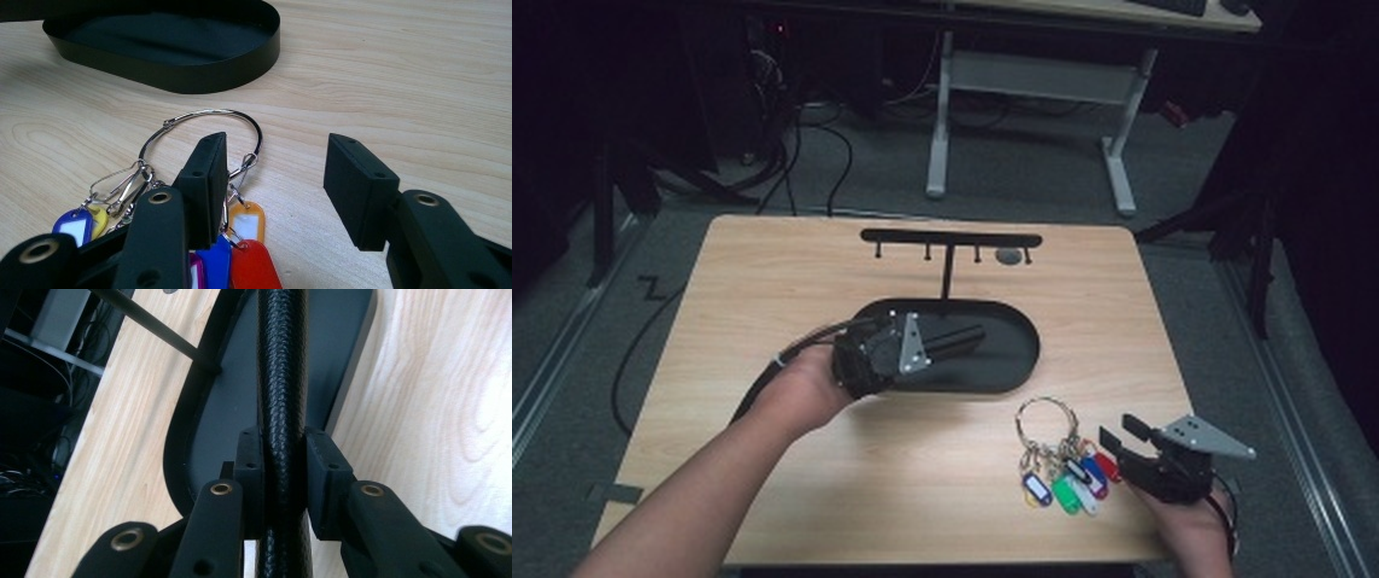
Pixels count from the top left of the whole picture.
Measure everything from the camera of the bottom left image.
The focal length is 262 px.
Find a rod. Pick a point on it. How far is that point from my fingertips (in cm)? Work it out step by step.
Where the fingertips would meet: at (279, 448), depth: about 11.2 cm
Rod: at (280, 379), depth: about 10.1 cm
Ahead = object depth - fingertip depth = 10.1 - 11.2 = -1.1 cm
Right of the fingertips: about -0.1 cm
Down from the fingertips: about -2.7 cm
Straight-line distance = sqrt(ahead^2 + right^2 + down^2) = sqrt((-1.1)^2 + (-0.1)^2 + (-2.7)^2) = 2.9 cm
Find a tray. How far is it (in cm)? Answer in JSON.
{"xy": [220, 409], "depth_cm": 27.8}
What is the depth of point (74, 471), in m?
0.383
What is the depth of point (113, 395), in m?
0.375
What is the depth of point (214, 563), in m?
0.049
